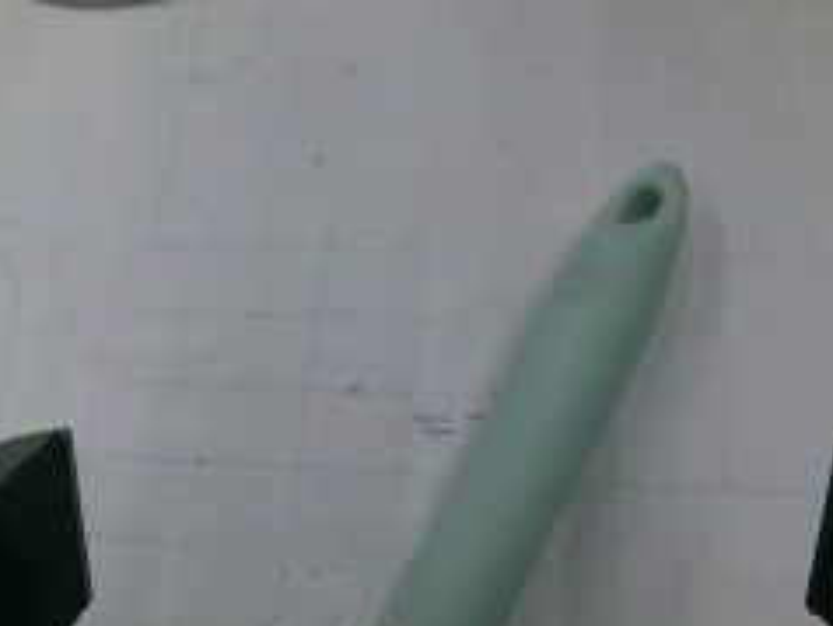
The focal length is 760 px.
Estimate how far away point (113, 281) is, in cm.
20.5
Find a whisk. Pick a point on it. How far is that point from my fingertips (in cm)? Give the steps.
Where the fingertips would meet: at (435, 469), depth ≈ 11.4 cm
Whisk: at (446, 617), depth ≈ 13.9 cm
Forward = object depth − fingertip depth = 13.9 − 11.4 = 2.5 cm
Right of the fingertips ≈ 0.4 cm
Down from the fingertips ≈ 2.9 cm
Total distance = √(forward² + right² + down²) = √(2.5² + 0.4² + 2.9²) = 3.8 cm
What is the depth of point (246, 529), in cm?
17.7
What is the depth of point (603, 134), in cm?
20.1
